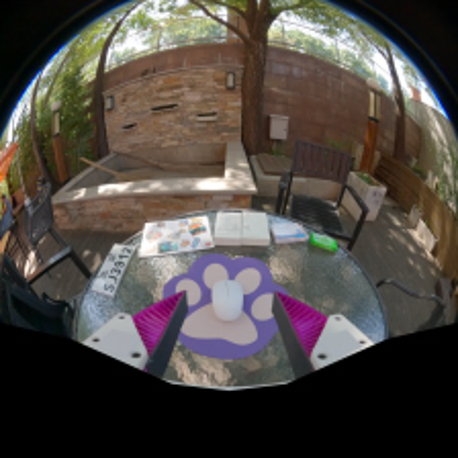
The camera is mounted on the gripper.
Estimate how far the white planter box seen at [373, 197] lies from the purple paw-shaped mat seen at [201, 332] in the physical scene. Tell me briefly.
The distance is about 234.8 centimeters.
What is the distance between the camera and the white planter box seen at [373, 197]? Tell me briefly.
164.1 centimeters, roughly.
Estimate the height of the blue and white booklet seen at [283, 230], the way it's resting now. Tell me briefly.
It's 1.9 centimeters tall.
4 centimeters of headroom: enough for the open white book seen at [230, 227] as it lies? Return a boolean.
true
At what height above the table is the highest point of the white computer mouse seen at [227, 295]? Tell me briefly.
It reaches 4.6 centimeters.
